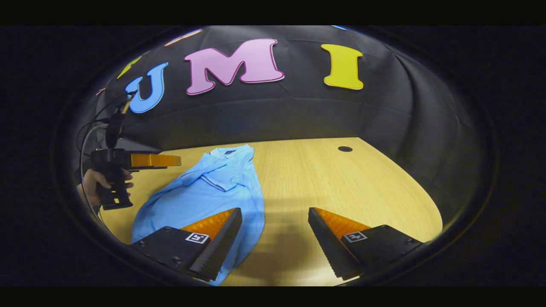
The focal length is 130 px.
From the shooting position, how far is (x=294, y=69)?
0.319m

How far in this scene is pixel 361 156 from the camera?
1.245 feet

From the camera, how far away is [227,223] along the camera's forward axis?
0.105 metres

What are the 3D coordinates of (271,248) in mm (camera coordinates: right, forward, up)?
(-4, 160, -154)

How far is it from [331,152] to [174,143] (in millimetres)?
803

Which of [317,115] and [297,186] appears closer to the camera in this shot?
[297,186]

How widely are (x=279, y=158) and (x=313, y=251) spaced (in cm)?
33.6

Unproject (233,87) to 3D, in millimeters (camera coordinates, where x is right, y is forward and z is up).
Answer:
(-147, 372, 316)

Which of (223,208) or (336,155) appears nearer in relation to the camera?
(223,208)

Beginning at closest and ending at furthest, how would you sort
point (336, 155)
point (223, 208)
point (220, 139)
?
point (223, 208)
point (336, 155)
point (220, 139)

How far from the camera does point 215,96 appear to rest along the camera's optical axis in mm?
391

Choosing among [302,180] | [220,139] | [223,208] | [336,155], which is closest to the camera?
[223,208]

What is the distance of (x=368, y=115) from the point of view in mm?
431

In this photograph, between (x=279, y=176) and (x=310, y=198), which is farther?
(x=279, y=176)

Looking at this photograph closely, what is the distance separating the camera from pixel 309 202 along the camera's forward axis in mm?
246

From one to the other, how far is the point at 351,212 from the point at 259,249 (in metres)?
0.186

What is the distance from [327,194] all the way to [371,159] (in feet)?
0.891

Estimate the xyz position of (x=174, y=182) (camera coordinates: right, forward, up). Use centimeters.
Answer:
(-33.7, 33.1, -7.3)

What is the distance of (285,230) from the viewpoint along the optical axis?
0.638ft

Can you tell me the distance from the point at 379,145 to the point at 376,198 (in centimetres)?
53.5

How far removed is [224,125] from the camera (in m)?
0.513

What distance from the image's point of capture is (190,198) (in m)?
0.277

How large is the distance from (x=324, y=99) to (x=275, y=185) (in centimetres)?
40.8
